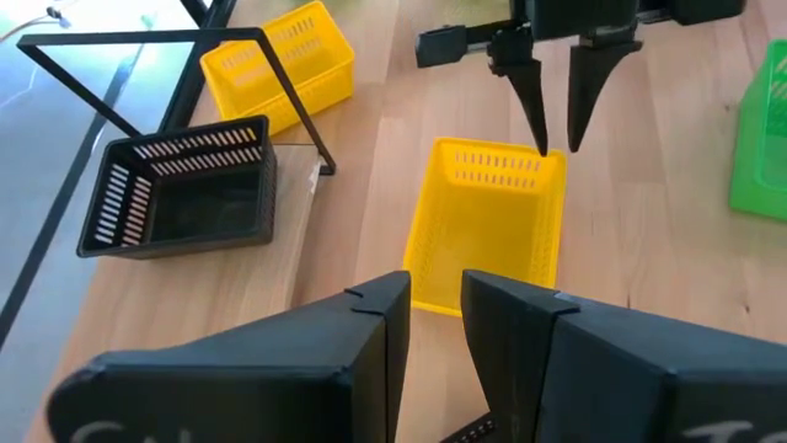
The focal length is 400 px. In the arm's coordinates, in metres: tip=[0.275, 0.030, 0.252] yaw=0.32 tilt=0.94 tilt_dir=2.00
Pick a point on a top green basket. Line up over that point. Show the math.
Top green basket: at (758, 190)
Spot straight below the gripper: (455, 419)
Gap right in the picture ≈ 0.260 m
Gap up in the picture ≈ 0.156 m
Picture right, in the arm's axes = (cos(yaw), sin(yaw)) = (cos(0.32), sin(0.32)) = (0.949, 0.315)
Picture up, in the arm's axes = (-sin(yaw), cos(yaw)) = (-0.315, 0.949)
Move = gap right × picture right + gap up × picture up = 0.260 × (0.949, 0.315) + 0.156 × (-0.315, 0.949) = (0.198, 0.230) m
Goal = tip + move = (0.275, 0.030) + (0.198, 0.230) = (0.473, 0.260) m
Length of the move = √(0.198² + 0.230²) = 0.303 m
Already lined up (within 0.02 m)? 0.303 ≥ 0.02, so no
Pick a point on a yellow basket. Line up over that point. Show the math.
Yellow basket: at (487, 219)
Spot straight below the gripper: (455, 419)
Gap right in the picture ≈ 0.045 m
Gap up in the picture ≈ 0.171 m
Picture right, in the arm's axes = (cos(yaw), sin(yaw)) = (cos(0.32), sin(0.32)) = (0.949, 0.315)
Picture up, in the arm's axes = (-sin(yaw), cos(yaw)) = (-0.315, 0.949)
Move = gap right × picture right + gap up × picture up = 0.045 × (0.949, 0.315) + 0.171 × (-0.315, 0.949) = (-0.011, 0.176) m
Goal = tip + move = (0.275, 0.030) + (-0.011, 0.176) = (0.264, 0.206) m
Length of the move = √((-0.011)² + 0.176²) = 0.176 m
Already lined up (within 0.02 m)? 0.176 ≥ 0.02, so no
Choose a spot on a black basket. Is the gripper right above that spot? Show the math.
Black basket: at (185, 191)
Spot straight below the gripper: (455, 419)
Gap right in the picture ≈ -0.259 m
Gap up in the picture ≈ 0.210 m
Picture right, in the arm's axes = (cos(yaw), sin(yaw)) = (cos(0.32), sin(0.32)) = (0.949, 0.315)
Picture up, in the arm's axes = (-sin(yaw), cos(yaw)) = (-0.315, 0.949)
Move = gap right × picture right + gap up × picture up = -0.259 × (0.949, 0.315) + 0.210 × (-0.315, 0.949) = (-0.312, 0.118) m
Goal = tip + move = (0.275, 0.030) + (-0.312, 0.118) = (-0.037, 0.148) m
Length of the move = √((-0.312)² + 0.118²) = 0.334 m
Lined up (within 0.02 m)? 0.334 ≥ 0.02, so no
